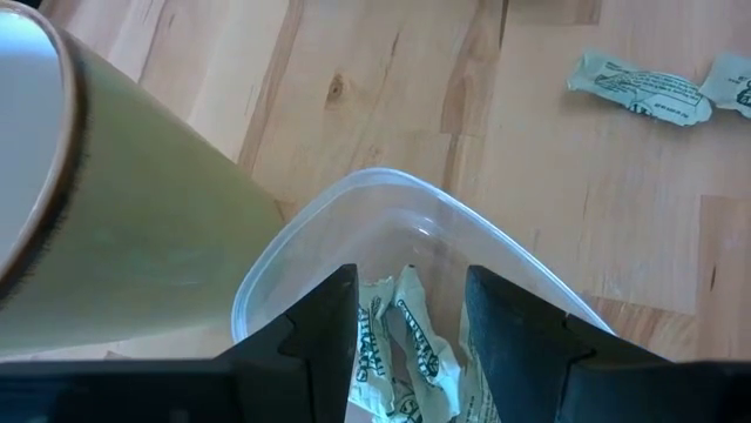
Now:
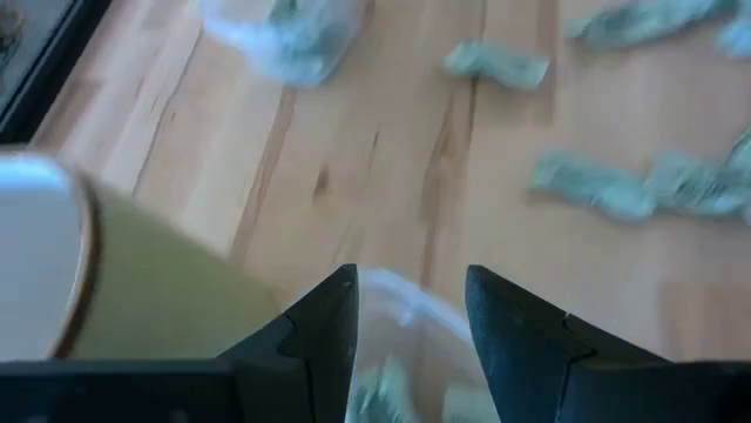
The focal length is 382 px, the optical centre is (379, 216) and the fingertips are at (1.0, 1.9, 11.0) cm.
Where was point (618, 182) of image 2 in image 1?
[671, 86]
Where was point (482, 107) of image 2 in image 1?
[517, 3]
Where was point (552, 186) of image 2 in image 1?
[593, 91]
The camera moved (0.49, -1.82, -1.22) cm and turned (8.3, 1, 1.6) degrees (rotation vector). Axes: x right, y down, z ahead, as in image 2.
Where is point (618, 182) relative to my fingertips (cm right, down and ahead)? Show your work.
In image 1: (671, 86)
Lens distortion: small
Corrected for the turn = (671, 86) rotated by (-8.3, -1, -1.6) degrees = (647, 139)
Parallax in y = 139 - 182 = -43 px
Pixels from centre = 139 - 216 = -77 px
Depth = (focal length × move down - pixels from centre × move ahead) / parallax = (382 × (-1.82) - (-77) × (-1.22)) / (-43) = (-695.24 - 93.94) / (-43) = -789.18 / (-43) = 18.4 cm
Right of the camera ≈ 11.7 cm
Down from the camera ≈ -1.6 cm
Offset = (right, down, depth) - fingertips = (11.7, -1.6, 18.4) - (1.0, 1.9, 11.0) = (10.7, -3.5, 7.4) cm
Between the fingers? no
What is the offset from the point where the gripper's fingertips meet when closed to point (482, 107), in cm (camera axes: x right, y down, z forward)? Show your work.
In image 1: (517, 3)
Lens distortion: small
Corrected for the turn = (517, 3) rotated by (-8.3, -1, -1.6) degrees = (496, 68)
Parallax in y = 68 - 107 = -39 px
Pixels from centre = 68 - 216 = -148 px
Depth = (focal length × move down - pixels from centre × move ahead) / parallax = (382 × (-1.82) - (-148) × (-1.22)) / (-39) = (-695.24 - 180.56) / (-39) = -875.8 / (-39) = 22.5 cm
Right of the camera ≈ 6.2 cm
Down from the camera ≈ -6.5 cm
Offset = (right, down, depth) - fingertips = (6.2, -6.5, 22.5) - (1.0, 1.9, 11.0) = (5.2, -8.4, 11.5) cm
Between the fingers? no
